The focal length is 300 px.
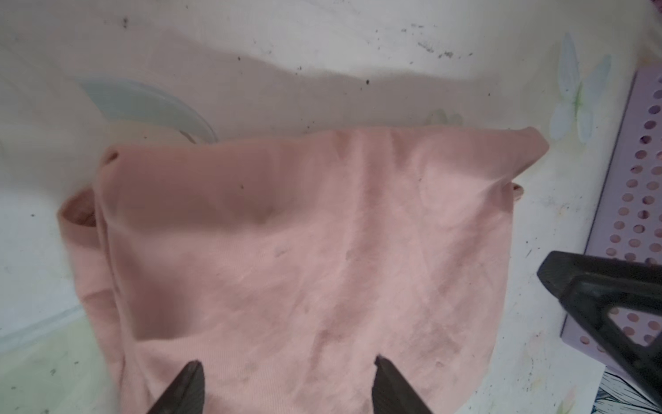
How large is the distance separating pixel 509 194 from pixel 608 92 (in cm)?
24.8

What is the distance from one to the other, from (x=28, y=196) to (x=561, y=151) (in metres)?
0.406

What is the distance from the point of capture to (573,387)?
491 mm

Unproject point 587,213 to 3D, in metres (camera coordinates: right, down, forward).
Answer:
(0.290, 0.007, 0.386)

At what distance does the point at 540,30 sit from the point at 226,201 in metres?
0.289

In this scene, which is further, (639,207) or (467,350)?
(639,207)

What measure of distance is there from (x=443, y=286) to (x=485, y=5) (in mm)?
180

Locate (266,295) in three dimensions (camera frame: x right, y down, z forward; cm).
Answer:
(-2.7, 3.5, 12.1)

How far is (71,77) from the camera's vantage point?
10.0 cm

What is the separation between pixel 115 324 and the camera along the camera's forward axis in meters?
0.115

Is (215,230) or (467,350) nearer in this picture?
(215,230)

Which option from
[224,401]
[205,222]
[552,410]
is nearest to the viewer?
[205,222]

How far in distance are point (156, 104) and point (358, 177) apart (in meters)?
0.092

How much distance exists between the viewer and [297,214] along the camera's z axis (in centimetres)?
11.7

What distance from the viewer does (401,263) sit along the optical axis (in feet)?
0.539

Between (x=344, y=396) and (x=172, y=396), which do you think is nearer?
(x=172, y=396)

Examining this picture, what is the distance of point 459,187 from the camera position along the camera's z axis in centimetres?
17.5

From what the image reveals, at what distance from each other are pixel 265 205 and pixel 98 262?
6.8cm

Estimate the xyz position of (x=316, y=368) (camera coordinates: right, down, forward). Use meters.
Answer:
(-0.008, 0.074, 0.145)

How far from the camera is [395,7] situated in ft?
0.584

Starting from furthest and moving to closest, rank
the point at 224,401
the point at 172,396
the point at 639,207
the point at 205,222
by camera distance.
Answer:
the point at 639,207
the point at 224,401
the point at 205,222
the point at 172,396

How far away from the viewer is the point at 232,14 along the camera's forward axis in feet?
0.422

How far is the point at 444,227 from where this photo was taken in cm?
18.5
